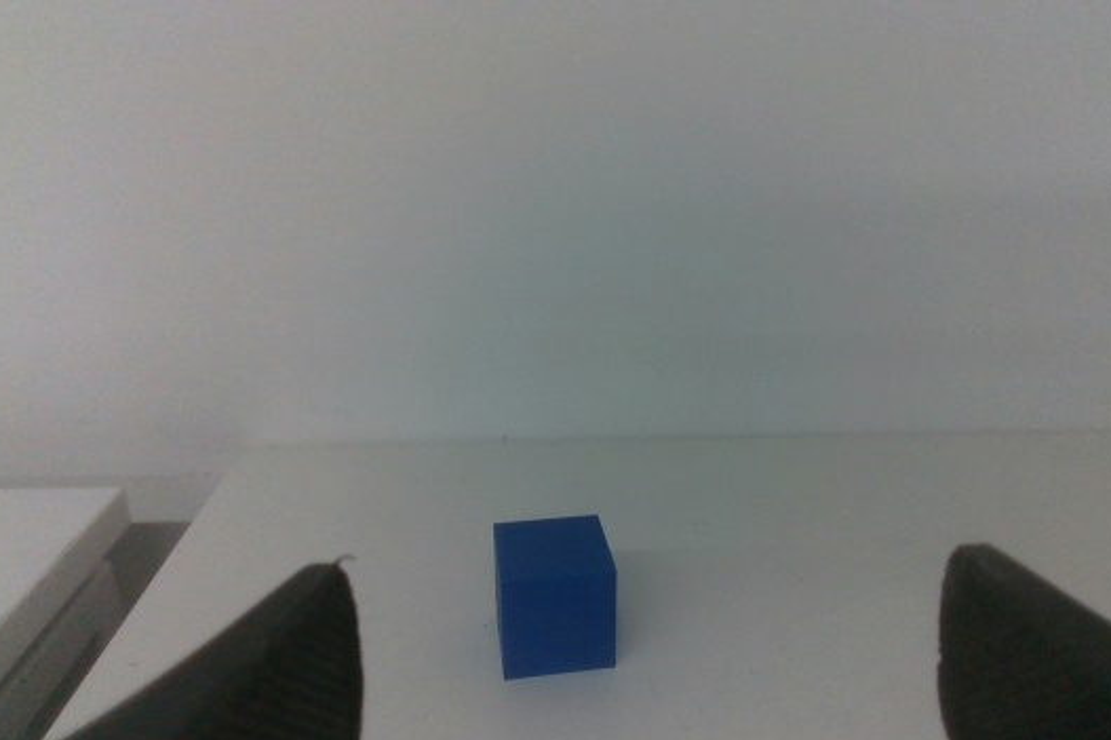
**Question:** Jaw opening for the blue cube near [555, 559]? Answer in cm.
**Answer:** 5.0 centimetres

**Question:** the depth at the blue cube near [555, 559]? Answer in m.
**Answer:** 0.418 metres

